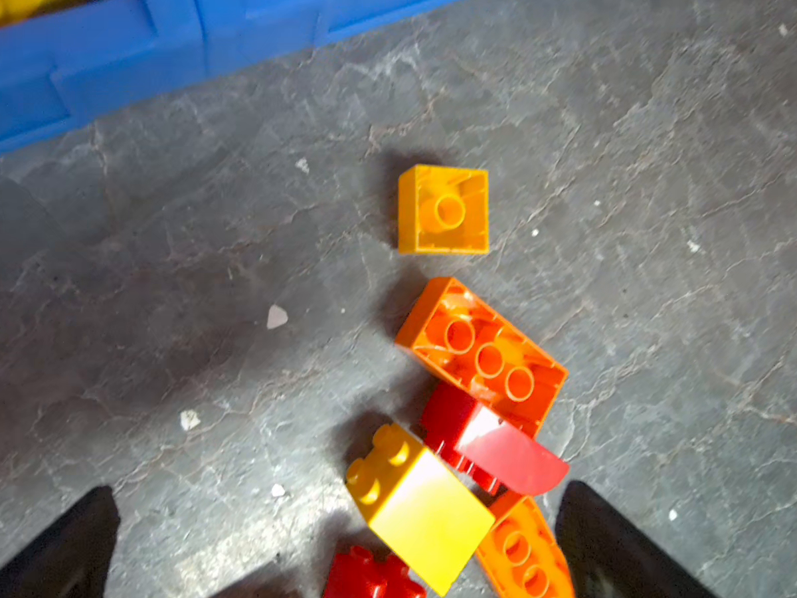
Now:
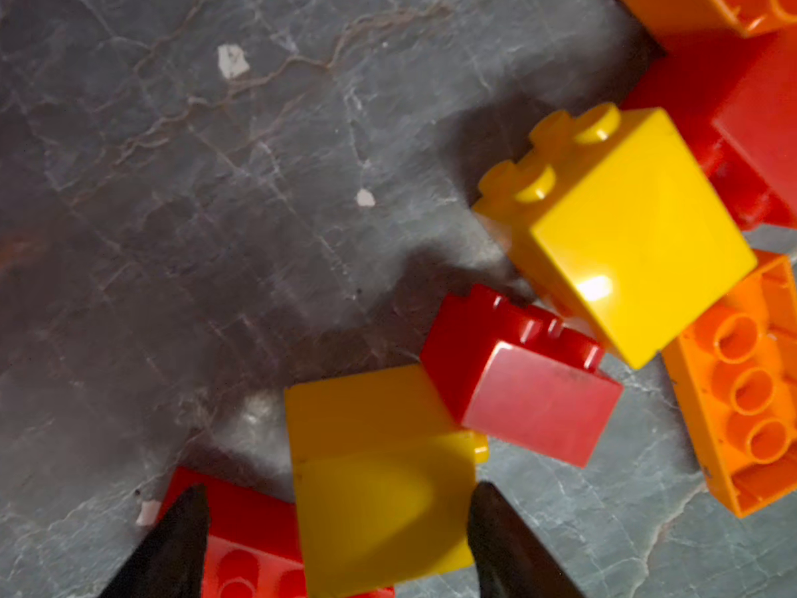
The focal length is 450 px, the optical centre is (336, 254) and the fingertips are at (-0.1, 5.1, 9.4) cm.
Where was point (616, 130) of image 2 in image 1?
[407, 458]
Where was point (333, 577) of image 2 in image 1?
out of view
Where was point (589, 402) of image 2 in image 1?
out of view
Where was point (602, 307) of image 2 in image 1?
[415, 566]
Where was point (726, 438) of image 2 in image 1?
out of view
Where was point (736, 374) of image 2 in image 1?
[522, 571]
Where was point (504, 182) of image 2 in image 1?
[357, 481]
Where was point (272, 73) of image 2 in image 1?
[214, 423]
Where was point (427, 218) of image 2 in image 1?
[320, 496]
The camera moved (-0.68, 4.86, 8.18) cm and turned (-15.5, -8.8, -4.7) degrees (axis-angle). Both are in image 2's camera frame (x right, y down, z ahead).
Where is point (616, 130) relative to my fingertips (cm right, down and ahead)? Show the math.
Match in image 1: (407, 458)
Lens distortion: small, but non-square pixels can throw off triangulation
Depth by eye ≈ 8.6 cm
Right of the camera ≈ 5.4 cm
Down from the camera ≈ -2.2 cm
From the fingertips = (right, down, depth) − fingertips = (5.4, -2.2, 8.6) − (-0.1, 5.1, 9.4) = (5.5, -7.3, -0.8) cm
If I closed now, would that point be between the fingertips? no
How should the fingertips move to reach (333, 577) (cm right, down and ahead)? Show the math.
Match in image 1: out of view, so can't triangulate
Depth by eye ≈ 9.4 cm
Right of the camera ≈ -0.1 cm
Down from the camera ≈ 6.3 cm
From the fingertips = (right, down, depth) − fingertips = (-0.1, 6.3, 9.4) − (-0.1, 5.1, 9.4) = (0.0, 1.2, 0.0) cm
If I closed now, would that point be between the fingertips? maybe
